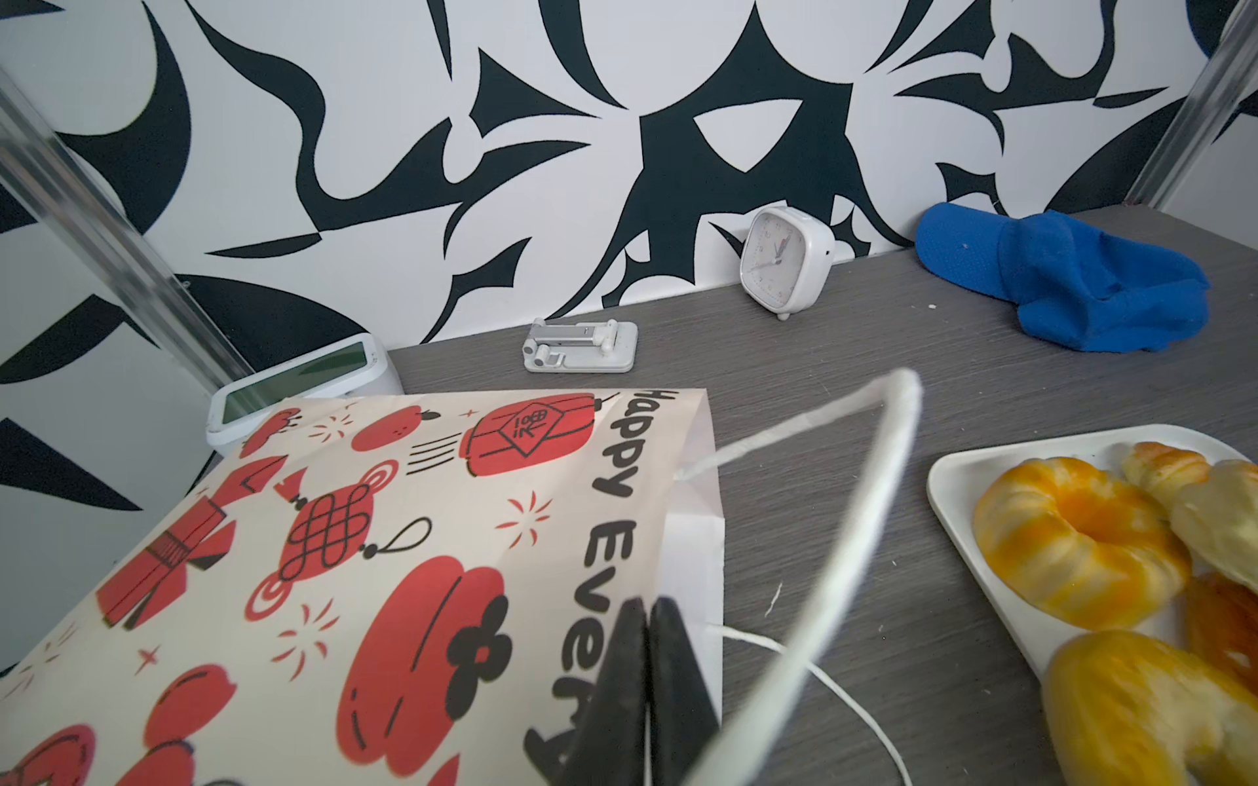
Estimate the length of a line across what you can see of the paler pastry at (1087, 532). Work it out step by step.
Actual size ≈ 8.6 cm
Opposite edges: (1039, 608), (1121, 481)
Apparent size = √((1121 − 1039)² + (608 − 481)²) = 151 px
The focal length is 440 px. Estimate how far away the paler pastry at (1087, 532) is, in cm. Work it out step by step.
Distance from the camera = focal length × actual size ÷ apparent size = 440 × 8.6 ÷ 151 = 25.1 cm
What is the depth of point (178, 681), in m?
0.134
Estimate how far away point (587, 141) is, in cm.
43.8
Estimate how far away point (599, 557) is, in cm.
11.5
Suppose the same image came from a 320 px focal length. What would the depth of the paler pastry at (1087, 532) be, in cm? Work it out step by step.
Distance from the camera = focal length × actual size ÷ apparent size = 320 × 8.6 ÷ 151 = 18.2 cm
